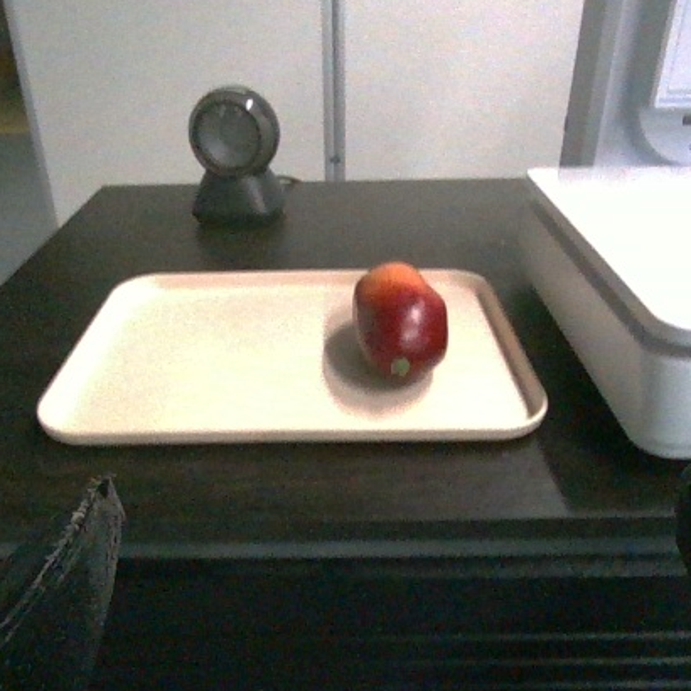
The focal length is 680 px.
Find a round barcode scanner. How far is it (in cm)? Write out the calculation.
Location: (236, 147)
Edges: (232, 86), (239, 222)
Apparent size = sqrt((239 - 232)^2 + (222 - 86)^2) = 136 px
Actual size ≈ 13.5 cm
Depth = focal length * actual size / apparent size = 680 * 13.5 / 136 = 67.5 cm
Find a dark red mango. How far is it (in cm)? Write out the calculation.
Location: (400, 319)
Edges: (357, 331), (446, 311)
Apparent size = sqrt((446 - 357)^2 + (331 - 311)^2) = 91 px
Actual size ≈ 5.7 cm
Depth = focal length * actual size / apparent size = 680 * 5.7 / 91 = 42.6 cm
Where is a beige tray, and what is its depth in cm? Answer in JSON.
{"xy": [218, 368], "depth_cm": 46.1}
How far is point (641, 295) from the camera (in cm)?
34.6
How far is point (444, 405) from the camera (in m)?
0.416
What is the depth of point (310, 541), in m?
0.342
